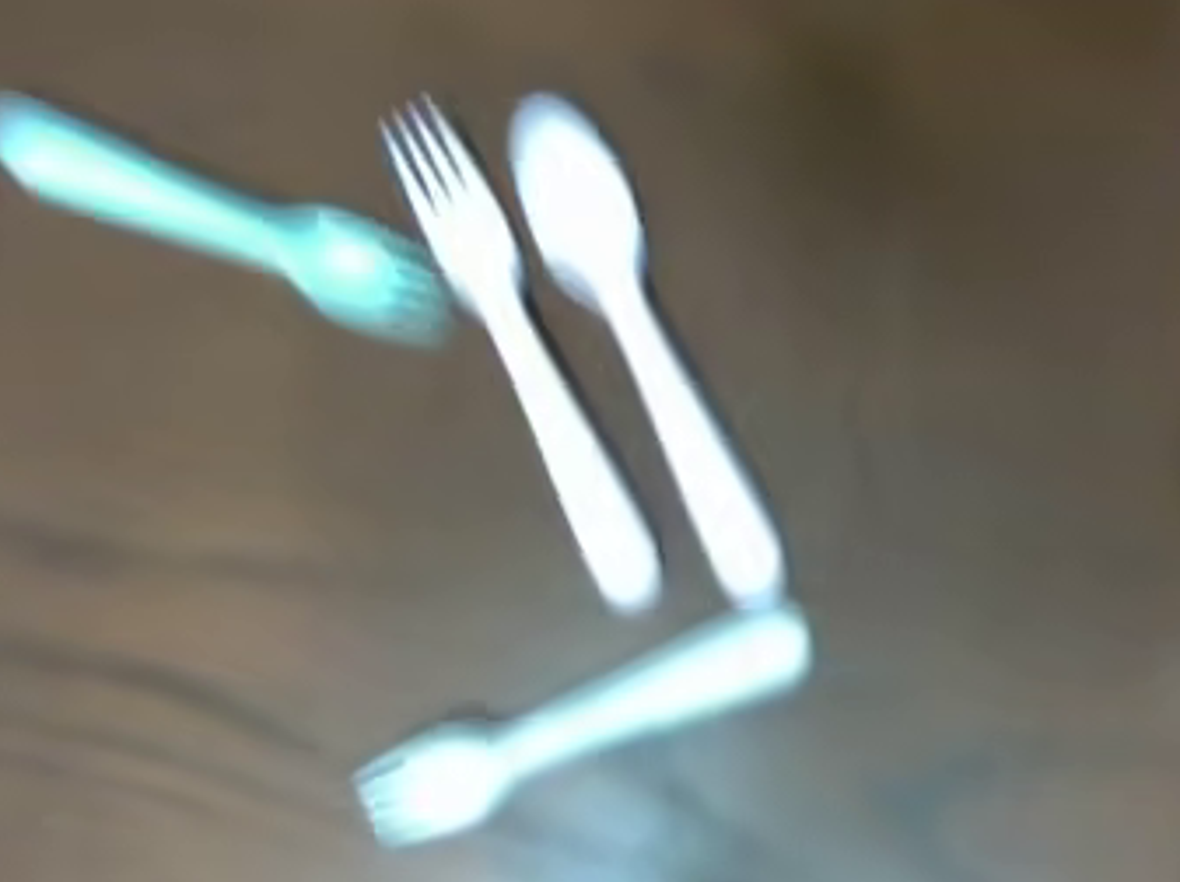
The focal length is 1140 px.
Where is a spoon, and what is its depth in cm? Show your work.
Pixel: (646, 337)
Endpoints: (533, 96), (747, 606)
Size in the image = sqrt((747 - 533)**2 + (606 - 96)**2) = 553 px
Actual size ~ 17.6 cm
Distance from the camera = focal length * actual size / size in the image = 1140 * 17.6 / 553 = 36.3 cm
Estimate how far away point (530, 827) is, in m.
0.379
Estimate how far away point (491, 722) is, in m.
0.377
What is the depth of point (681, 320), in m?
0.363
